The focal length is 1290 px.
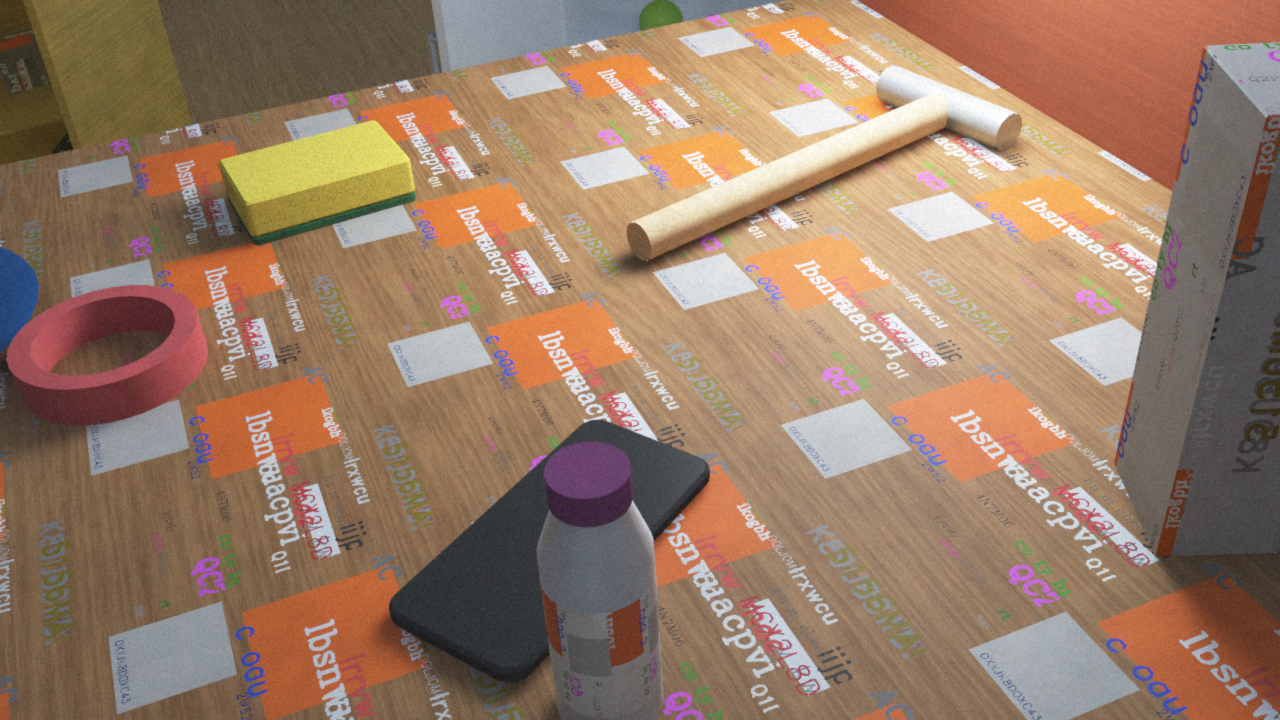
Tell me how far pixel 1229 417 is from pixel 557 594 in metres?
0.278

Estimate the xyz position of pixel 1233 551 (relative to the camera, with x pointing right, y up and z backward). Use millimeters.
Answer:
(257, -83, -557)

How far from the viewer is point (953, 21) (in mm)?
988

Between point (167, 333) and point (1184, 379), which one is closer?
point (1184, 379)

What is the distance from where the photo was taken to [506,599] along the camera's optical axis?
0.549m

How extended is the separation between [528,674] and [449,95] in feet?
1.923

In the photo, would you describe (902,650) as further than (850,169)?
No

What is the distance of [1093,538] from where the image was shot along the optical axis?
0.571 meters

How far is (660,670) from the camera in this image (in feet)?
1.629

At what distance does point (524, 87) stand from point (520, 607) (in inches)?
21.87

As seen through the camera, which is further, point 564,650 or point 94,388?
point 94,388

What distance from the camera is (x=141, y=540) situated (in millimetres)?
603

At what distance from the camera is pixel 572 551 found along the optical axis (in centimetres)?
44.4

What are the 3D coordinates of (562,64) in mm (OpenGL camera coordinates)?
(-62, 237, -1032)

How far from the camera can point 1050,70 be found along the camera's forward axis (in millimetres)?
896

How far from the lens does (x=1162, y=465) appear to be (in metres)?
0.547

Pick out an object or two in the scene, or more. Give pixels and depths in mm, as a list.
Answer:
- bottle [599, 588]: 447 mm
- sponge [317, 181]: 820 mm

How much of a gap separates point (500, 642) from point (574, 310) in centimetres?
25.8
